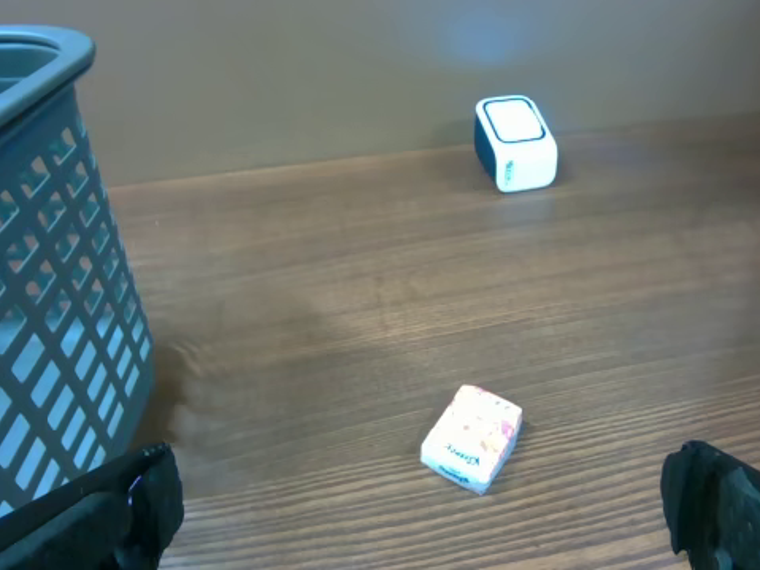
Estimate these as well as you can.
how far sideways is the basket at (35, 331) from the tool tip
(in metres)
left 0.214 metres

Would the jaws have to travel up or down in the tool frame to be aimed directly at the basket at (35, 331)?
down

